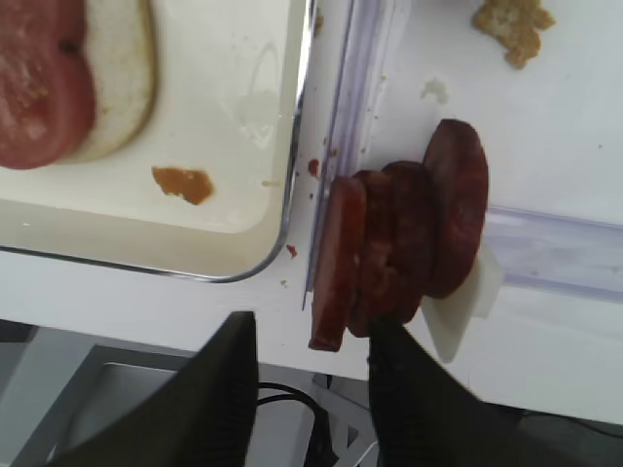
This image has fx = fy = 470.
[request] How far is the outermost patty at (335, 259) displaced sideways from the gripper fingers in cm?
[reply] 0.6cm to the right
[request] If the hand keeps moving straight where it points, how far until the fingertips are level with the outermost patty at (335, 259)?
1. 5.2cm
2. 1.2cm
3. 10.8cm
4. 2.5cm
[reply] 4
[request] Determine the left-right offset of the tray at (244, 126) from the fingertips.
1. 2.7cm to the right
2. 2.7cm to the left
[reply] 2
[request] what is distance of the tray at (244, 126) to the camera
1. 18.9cm
2. 11.1cm
3. 3.8cm
4. 6.5cm
[reply] 1
[request] In image space from the wrist cam, does the gripper go up or down toward the tray at (244, 126)?
1. up
2. down
[reply] 1
